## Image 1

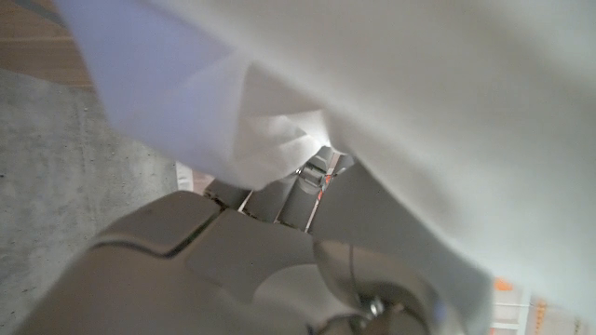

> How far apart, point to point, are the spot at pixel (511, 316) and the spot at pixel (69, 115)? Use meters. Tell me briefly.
Estimated: 1.261 m.
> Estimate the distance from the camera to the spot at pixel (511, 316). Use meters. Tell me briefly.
Maybe 0.650 m.
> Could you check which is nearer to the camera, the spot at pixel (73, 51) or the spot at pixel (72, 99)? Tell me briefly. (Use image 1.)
the spot at pixel (73, 51)
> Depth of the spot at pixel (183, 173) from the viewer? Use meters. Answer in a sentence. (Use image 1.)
The camera is 0.607 m from the spot at pixel (183, 173).
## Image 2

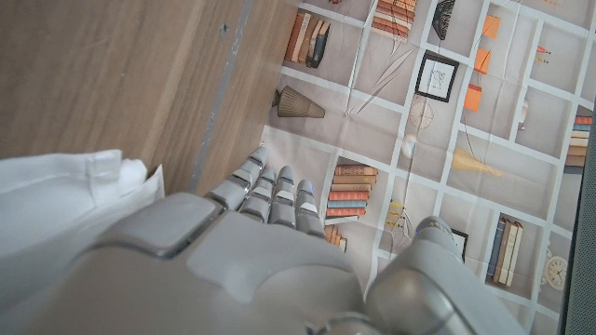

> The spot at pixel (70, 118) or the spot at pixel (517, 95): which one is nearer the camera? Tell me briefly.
the spot at pixel (70, 118)
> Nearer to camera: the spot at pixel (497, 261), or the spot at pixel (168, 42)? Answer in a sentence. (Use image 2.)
Pretty sure it's the spot at pixel (168, 42).
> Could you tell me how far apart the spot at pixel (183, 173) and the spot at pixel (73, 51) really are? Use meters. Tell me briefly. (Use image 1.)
About 0.370 m.
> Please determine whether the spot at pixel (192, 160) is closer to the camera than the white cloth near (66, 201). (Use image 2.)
No
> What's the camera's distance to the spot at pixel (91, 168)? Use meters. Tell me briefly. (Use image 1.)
Close to 0.456 m.
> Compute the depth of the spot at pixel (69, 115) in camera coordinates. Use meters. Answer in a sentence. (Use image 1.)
It's roughly 0.417 m from the lens.
